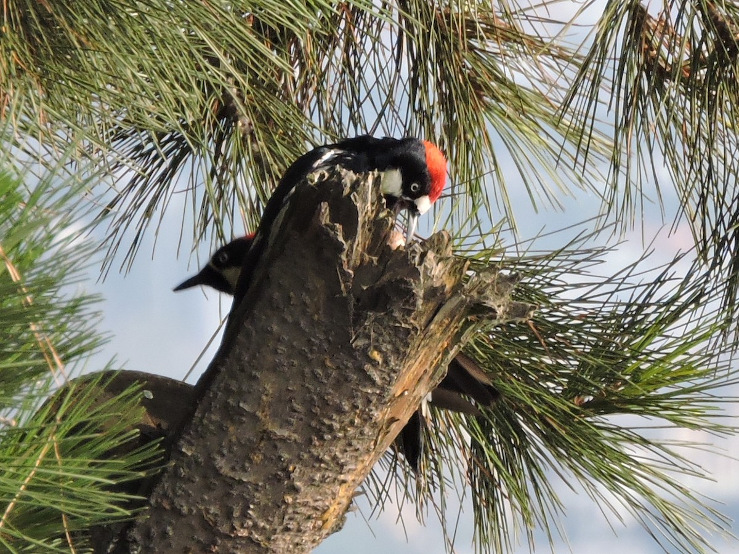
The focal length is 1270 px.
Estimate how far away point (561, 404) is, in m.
0.617
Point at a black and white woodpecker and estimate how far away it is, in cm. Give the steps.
Position in the image: (359, 156)
Opposite edges: (247, 250), (440, 151)
Apparent size = √((440 - 247)² + (250 - 151)²) = 217 px
Real size ≈ 11.5 cm
Depth = focal length × real size / apparent size = 1270 × 11.5 / 217 = 67.3 cm
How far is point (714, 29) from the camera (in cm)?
60.0
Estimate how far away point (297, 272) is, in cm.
49.0
